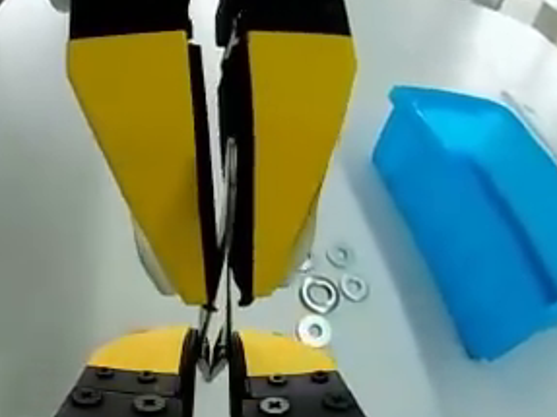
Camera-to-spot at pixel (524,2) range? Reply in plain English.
Close to 93.4 in.
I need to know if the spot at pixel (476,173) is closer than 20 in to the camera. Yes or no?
yes
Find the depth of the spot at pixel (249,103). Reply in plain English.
Somewhere near 2.6 in.
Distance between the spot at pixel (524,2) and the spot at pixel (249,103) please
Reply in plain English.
They're about 130.0 in apart.
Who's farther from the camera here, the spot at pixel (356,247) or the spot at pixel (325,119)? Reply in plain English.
The spot at pixel (356,247) is the more distant one.
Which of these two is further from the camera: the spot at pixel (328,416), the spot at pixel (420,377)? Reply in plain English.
The spot at pixel (420,377) sits farther back.
